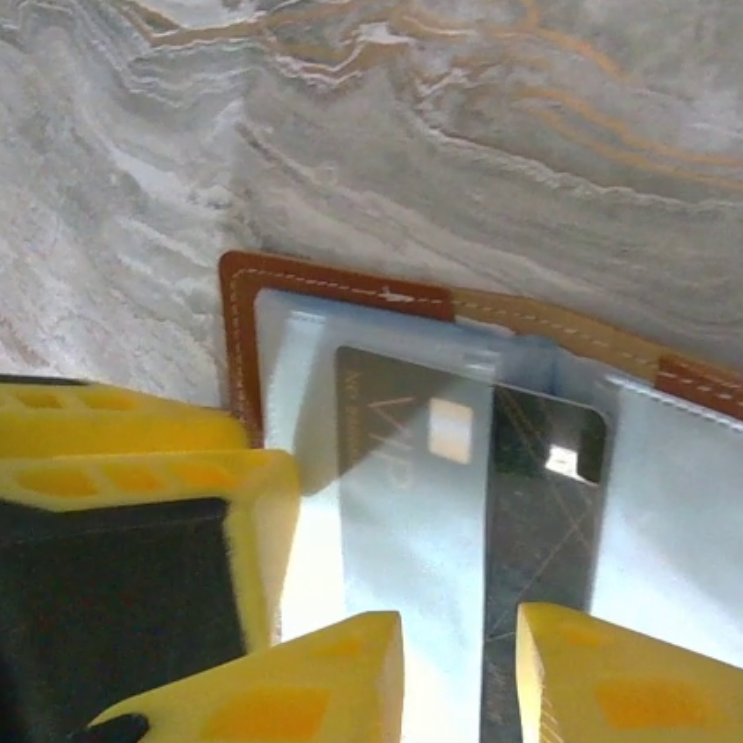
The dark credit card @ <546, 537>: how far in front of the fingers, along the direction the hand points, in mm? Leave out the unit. 29
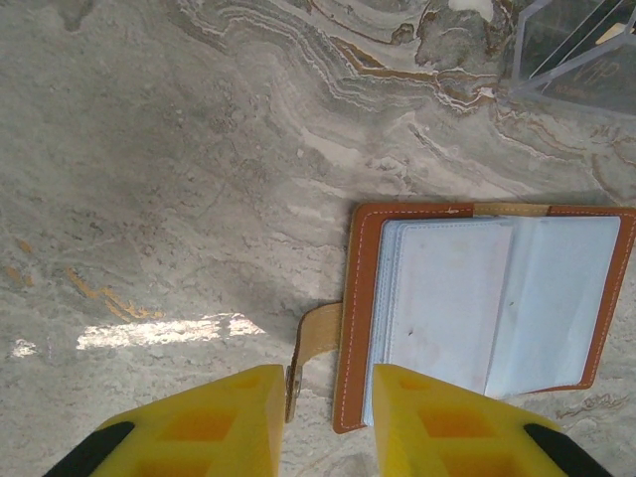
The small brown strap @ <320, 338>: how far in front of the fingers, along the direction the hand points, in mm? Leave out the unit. 56
